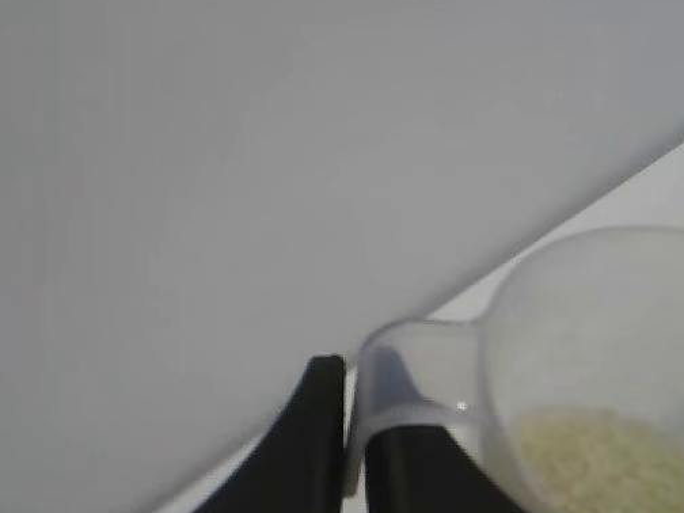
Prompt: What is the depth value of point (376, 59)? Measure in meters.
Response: about 0.399 m

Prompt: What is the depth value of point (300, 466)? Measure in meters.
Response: about 0.085 m

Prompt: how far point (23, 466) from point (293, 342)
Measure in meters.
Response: about 0.156 m

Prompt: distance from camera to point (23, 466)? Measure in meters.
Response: about 0.374 m

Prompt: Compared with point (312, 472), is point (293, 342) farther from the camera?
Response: yes

